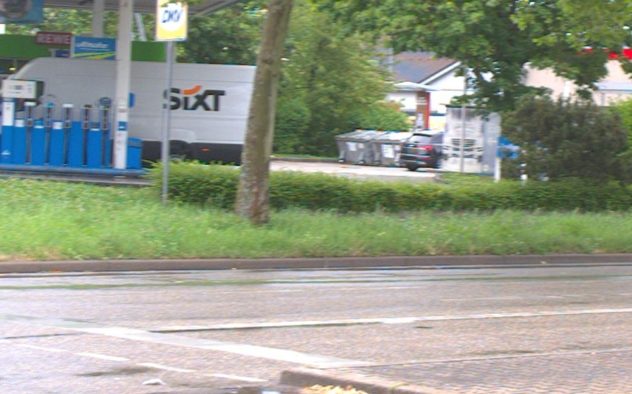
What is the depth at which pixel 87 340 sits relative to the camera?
50.2 ft

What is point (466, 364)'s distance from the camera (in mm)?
13813

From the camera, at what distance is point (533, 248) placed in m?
30.1

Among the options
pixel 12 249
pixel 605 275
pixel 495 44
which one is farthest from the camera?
pixel 495 44

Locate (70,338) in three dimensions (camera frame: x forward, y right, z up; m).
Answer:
(15.53, -1.84, -1.06)

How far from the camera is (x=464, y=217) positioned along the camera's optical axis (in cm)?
3267

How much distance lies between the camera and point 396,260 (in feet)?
91.6

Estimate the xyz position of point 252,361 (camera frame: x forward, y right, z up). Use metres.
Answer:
(14.39, -0.44, -1.14)

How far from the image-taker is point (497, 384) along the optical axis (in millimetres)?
12742

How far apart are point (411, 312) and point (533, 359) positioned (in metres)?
4.86

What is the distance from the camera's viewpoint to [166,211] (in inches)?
1095

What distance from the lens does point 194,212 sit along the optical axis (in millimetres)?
28167

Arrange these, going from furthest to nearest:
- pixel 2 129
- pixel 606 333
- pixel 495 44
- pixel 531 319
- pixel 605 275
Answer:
1. pixel 495 44
2. pixel 2 129
3. pixel 605 275
4. pixel 531 319
5. pixel 606 333

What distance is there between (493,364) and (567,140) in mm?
26353

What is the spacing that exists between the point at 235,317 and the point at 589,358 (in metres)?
4.28

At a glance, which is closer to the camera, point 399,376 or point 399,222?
point 399,376

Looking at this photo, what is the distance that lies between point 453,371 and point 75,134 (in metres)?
31.2

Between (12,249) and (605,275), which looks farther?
(605,275)

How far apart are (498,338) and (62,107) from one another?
97.3ft

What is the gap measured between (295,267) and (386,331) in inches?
342

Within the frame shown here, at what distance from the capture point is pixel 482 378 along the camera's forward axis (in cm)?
1307

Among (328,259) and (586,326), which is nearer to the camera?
(586,326)

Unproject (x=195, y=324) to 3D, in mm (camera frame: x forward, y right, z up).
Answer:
(16927, -990, -1040)
